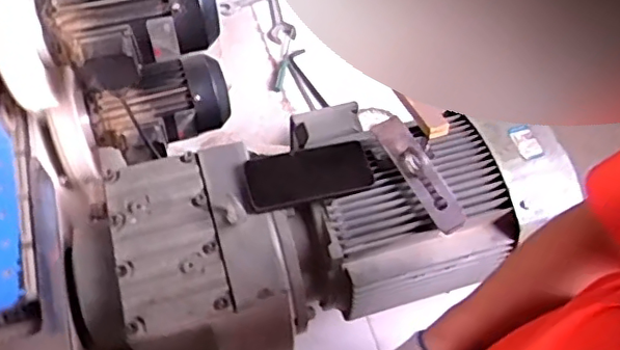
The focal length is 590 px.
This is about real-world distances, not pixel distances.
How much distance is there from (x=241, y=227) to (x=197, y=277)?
7.9cm

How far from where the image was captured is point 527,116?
80.2 centimetres

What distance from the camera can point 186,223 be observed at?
719 mm

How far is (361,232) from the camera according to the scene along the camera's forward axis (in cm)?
75.1

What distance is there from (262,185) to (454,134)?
274mm

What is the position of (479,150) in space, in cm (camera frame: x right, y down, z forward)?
(23.1, -3.4, 80.0)

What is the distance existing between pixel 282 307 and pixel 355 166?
20.6cm

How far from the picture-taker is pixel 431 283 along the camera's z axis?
2.601 feet

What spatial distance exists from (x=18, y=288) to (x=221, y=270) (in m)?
0.217

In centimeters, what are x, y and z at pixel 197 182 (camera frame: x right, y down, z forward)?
(-14.4, 0.9, 75.3)

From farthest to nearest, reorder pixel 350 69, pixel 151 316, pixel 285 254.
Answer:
1. pixel 350 69
2. pixel 285 254
3. pixel 151 316

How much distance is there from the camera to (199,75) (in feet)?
2.857

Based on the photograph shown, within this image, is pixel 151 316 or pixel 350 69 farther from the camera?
pixel 350 69

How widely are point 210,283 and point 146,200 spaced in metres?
0.136

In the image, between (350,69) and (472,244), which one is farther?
(350,69)

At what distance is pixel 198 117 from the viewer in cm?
87.1

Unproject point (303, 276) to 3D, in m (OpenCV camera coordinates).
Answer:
(-0.008, 0.131, 0.755)

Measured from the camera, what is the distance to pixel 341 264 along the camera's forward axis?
29.44 inches

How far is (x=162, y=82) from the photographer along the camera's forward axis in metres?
0.849

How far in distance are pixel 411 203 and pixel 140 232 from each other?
1.123 feet

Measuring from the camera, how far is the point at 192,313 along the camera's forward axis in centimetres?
66.9

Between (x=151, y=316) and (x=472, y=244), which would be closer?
(x=151, y=316)

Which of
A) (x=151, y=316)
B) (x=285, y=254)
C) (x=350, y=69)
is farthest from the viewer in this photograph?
(x=350, y=69)
